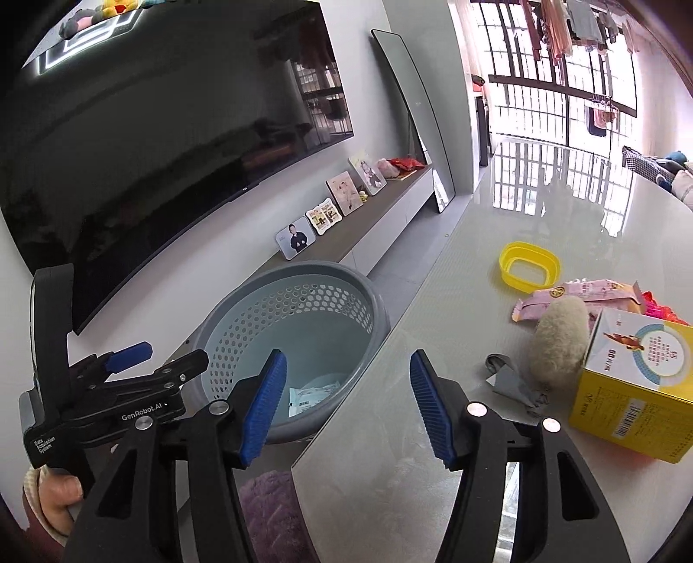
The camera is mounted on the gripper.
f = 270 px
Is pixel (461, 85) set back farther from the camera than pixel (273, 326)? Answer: yes
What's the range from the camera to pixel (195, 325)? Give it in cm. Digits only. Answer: 86.2
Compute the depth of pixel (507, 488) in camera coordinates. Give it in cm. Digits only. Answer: 11.2
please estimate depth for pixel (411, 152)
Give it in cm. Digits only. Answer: 194.2
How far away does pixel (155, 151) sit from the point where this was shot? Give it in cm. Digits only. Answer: 53.1
